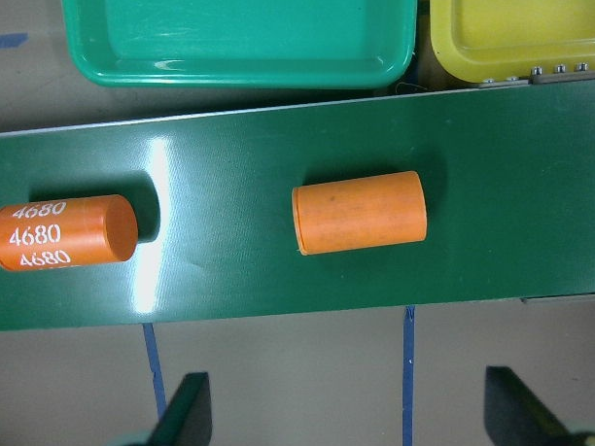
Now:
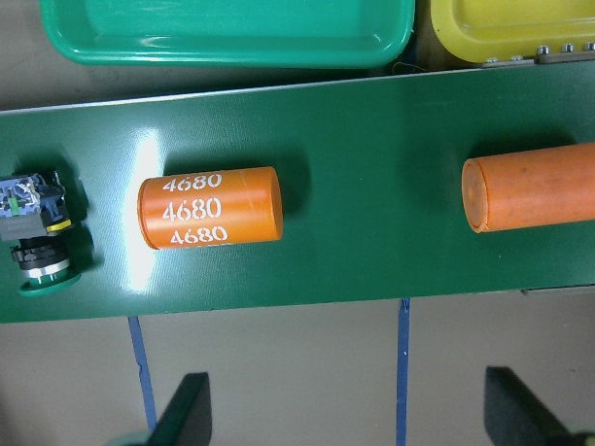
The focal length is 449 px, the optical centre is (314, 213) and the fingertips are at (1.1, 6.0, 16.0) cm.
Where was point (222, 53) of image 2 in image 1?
[233, 76]
